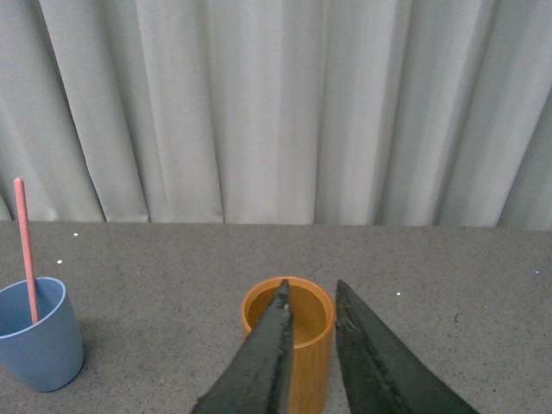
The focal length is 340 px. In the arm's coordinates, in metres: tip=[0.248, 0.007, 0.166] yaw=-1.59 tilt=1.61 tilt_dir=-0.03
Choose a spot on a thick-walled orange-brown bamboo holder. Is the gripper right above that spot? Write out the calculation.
Thick-walled orange-brown bamboo holder: pixel (307, 371)
Going straight down, the gripper lands: below the picture
Error right in the picture: about 0.013 m
Error up in the picture: about 0.112 m
Picture right, in the arm's axes = (cos(yaw), sin(yaw)) = (cos(-1.59), sin(-1.59)) = (-0.019, -1.000)
Picture up, in the arm's axes = (-sin(yaw), cos(yaw)) = (1.000, -0.019)
Move = error right * picture right + error up * picture up = 0.013 * (-0.019, -1.000) + 0.112 * (1.000, -0.019) = (0.112, -0.015) m
Target = tip + move = (0.248, 0.007) + (0.112, -0.015) = (0.360, -0.008) m
Length of the move = sqrt(0.112^2 + (-0.015)^2) = 0.113 m
Lined up (within 0.02 m)? 0.113 >= 0.02, so no
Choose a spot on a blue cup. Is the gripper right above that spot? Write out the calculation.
Blue cup: pixel (40, 353)
Going straight down, the gripper lands: below the picture
Error right in the picture: about -0.240 m
Error up in the picture: about 0.147 m
Picture right, in the arm's axes = (cos(yaw), sin(yaw)) = (cos(-1.59), sin(-1.59)) = (-0.019, -1.000)
Picture up, in the arm's axes = (-sin(yaw), cos(yaw)) = (1.000, -0.019)
Move = error right * picture right + error up * picture up = -0.240 * (-0.019, -1.000) + 0.147 * (1.000, -0.019) = (0.152, 0.237) m
Target = tip + move = (0.248, 0.007) + (0.152, 0.237) = (0.400, 0.244) m
Length of the move = sqrt(0.152^2 + 0.237^2) = 0.282 m
Lined up (within 0.02 m)? 0.282 >= 0.02, so no
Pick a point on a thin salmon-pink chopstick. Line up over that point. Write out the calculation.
Thin salmon-pink chopstick: pixel (20, 185)
Going straight down, the gripper lands: below the picture
Error right in the picture: about -0.253 m
Error up in the picture: about 0.219 m
Picture right, in the arm's axes = (cos(yaw), sin(yaw)) = (cos(-1.59), sin(-1.59)) = (-0.019, -1.000)
Picture up, in the arm's axes = (-sin(yaw), cos(yaw)) = (1.000, -0.019)
Move = error right * picture right + error up * picture up = -0.253 * (-0.019, -1.000) + 0.219 * (1.000, -0.019) = (0.224, 0.249) m
Target = tip + move = (0.248, 0.007) + (0.224, 0.249) = (0.472, 0.256) m
Length of the move = sqrt(0.224^2 + 0.249^2) = 0.335 m
Lined up to begin with (within 0.02 m)? 0.335 >= 0.02, so no
